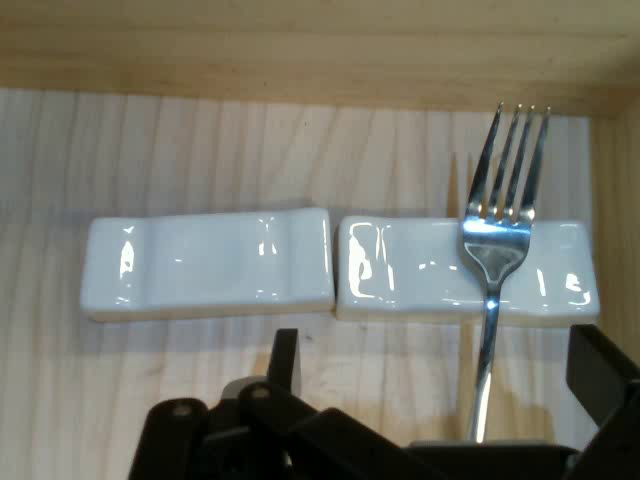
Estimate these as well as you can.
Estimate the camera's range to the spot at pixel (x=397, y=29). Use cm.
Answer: 23 cm
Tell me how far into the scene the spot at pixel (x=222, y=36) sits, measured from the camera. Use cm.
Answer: 24 cm
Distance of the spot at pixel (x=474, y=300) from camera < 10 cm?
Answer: no
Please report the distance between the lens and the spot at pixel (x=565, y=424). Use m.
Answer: 0.25 m
